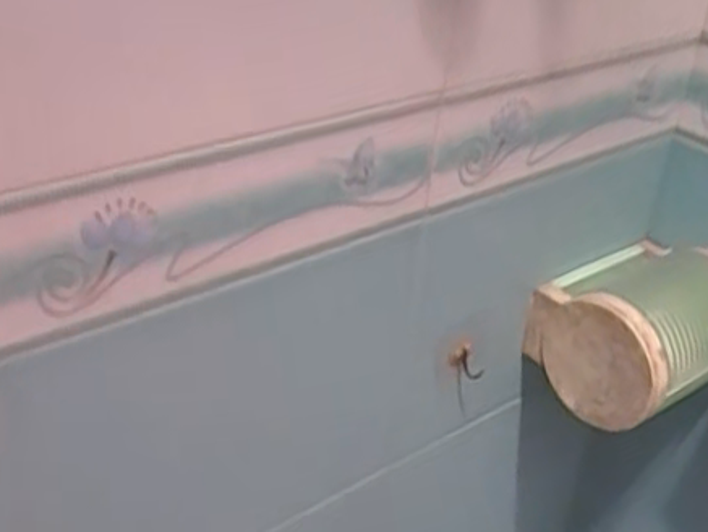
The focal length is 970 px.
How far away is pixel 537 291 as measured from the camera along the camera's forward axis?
90.4 centimetres

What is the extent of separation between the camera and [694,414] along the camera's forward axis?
102.1 cm

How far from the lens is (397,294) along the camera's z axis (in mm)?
787

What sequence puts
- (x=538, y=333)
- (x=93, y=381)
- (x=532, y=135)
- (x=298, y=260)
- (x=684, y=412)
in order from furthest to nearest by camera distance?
(x=684, y=412)
(x=538, y=333)
(x=532, y=135)
(x=298, y=260)
(x=93, y=381)

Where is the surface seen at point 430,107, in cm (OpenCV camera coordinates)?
(5.7, -11.7, 72.2)

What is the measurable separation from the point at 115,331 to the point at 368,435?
314mm

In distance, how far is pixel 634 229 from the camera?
0.945 meters

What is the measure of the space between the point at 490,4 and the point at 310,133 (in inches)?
6.15

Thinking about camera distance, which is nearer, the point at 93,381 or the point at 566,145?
the point at 93,381

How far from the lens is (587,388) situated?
0.883 metres

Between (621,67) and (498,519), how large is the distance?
0.532 meters

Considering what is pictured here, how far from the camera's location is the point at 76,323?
57.2cm

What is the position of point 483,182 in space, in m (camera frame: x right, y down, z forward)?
(0.105, -0.068, 0.784)

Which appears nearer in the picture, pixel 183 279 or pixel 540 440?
pixel 183 279

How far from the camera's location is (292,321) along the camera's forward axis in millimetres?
716

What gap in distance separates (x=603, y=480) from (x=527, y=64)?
0.566 meters

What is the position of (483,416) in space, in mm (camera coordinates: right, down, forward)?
(128, 148, 957)

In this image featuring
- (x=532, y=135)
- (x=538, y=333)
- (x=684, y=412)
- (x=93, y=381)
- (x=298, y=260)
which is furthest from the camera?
(x=684, y=412)

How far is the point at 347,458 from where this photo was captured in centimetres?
82.8

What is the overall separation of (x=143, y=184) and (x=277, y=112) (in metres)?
0.089

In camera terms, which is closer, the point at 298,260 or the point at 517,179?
the point at 298,260

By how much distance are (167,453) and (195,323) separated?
111mm

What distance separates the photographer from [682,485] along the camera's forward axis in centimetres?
105.4
